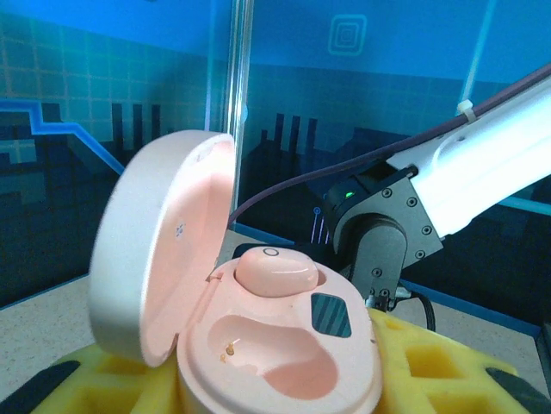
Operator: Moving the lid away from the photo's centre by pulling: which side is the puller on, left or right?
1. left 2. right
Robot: 1
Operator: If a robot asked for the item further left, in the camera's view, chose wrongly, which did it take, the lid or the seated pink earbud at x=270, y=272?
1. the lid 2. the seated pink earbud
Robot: 2
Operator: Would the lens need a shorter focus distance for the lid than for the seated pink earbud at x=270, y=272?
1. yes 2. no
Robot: 1
